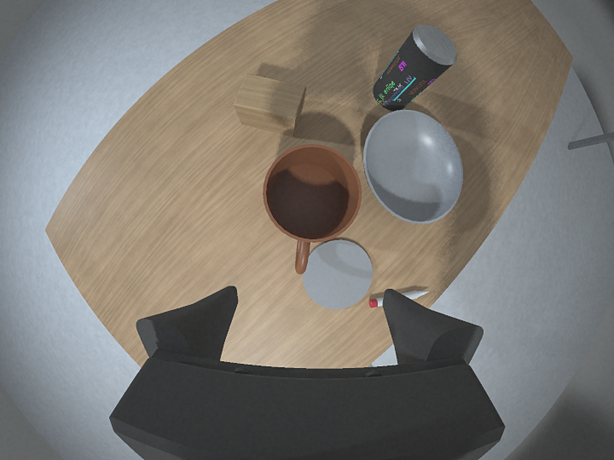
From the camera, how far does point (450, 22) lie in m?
0.31

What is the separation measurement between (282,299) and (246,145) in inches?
7.76

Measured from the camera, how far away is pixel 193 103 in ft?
0.92

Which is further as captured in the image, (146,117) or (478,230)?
(478,230)

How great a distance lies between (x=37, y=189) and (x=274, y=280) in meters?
2.13

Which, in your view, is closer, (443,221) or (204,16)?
(443,221)

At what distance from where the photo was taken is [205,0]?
1.12 meters

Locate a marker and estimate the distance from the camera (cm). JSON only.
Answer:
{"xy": [409, 294], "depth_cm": 30.7}

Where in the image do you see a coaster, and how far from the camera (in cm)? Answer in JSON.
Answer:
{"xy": [338, 274], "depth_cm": 30.2}

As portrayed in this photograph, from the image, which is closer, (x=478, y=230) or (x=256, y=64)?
(x=256, y=64)

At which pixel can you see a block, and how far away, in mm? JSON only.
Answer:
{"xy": [269, 104], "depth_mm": 232}

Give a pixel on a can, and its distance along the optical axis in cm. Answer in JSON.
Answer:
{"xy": [414, 67], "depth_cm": 19.9}

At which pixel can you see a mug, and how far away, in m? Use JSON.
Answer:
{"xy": [311, 196], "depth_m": 0.296}

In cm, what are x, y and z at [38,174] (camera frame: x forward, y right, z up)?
(104.7, -201.2, 41.9)

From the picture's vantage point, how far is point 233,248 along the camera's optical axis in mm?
294

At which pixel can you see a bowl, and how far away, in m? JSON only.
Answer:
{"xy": [413, 166], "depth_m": 0.307}

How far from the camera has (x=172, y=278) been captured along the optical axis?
0.943ft

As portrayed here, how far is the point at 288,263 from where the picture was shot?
0.986 ft

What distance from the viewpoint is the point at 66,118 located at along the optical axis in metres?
1.06

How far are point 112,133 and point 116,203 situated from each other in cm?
10.8

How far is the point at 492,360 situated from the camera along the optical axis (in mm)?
1423

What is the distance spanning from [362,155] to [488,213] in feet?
0.76

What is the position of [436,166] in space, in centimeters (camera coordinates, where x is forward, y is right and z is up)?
(30.5, 17.9, 8.8)
